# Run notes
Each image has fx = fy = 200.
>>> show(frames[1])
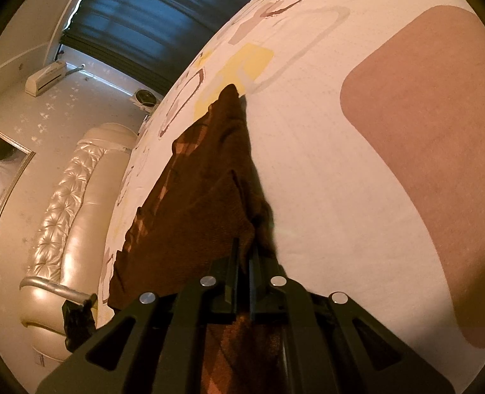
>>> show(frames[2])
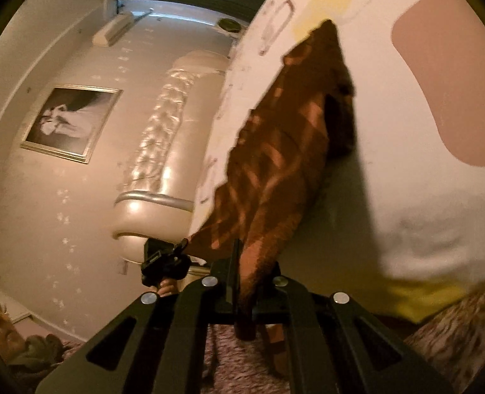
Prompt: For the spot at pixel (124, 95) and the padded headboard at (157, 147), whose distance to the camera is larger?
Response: spot at pixel (124, 95)

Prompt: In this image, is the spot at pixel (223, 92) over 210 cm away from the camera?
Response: Nope

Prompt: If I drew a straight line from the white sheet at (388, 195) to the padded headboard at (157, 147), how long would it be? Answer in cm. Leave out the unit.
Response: 146.8

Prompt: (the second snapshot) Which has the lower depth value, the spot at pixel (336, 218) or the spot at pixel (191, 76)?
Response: spot at pixel (336, 218)

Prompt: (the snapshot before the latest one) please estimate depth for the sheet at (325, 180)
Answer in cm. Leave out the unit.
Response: 9.8

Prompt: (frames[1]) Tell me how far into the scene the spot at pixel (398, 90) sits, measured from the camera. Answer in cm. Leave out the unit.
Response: 7.3

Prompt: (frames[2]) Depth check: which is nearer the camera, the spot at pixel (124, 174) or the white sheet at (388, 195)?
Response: white sheet at (388, 195)

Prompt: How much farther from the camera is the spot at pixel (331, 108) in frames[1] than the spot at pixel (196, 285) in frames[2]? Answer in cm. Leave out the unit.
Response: 3.1

